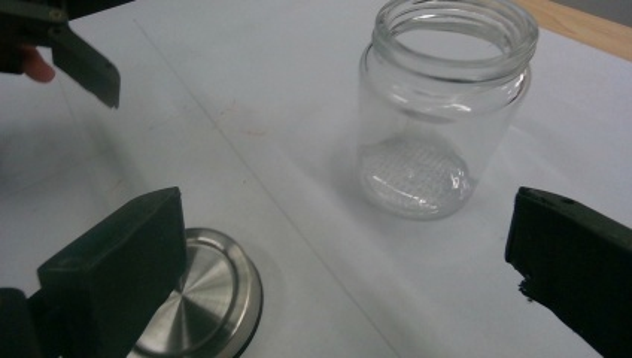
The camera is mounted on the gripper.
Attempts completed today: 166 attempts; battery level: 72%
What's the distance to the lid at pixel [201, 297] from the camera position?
0.153 metres.
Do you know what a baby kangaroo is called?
A joey
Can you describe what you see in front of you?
An empty, open glass jar and a round metal lid are on a white surface, with dark gripper jaws at the sides and part of another gripper at the top left.
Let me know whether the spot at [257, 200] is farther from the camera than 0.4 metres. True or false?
False.
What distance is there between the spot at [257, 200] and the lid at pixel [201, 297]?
0.070 metres.
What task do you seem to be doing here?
I seem to be handling a metal lid, perhaps to put it on an open glass jar.
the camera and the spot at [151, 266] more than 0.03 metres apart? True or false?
True.
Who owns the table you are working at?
I can't tell from the photo.
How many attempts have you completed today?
166 attempts
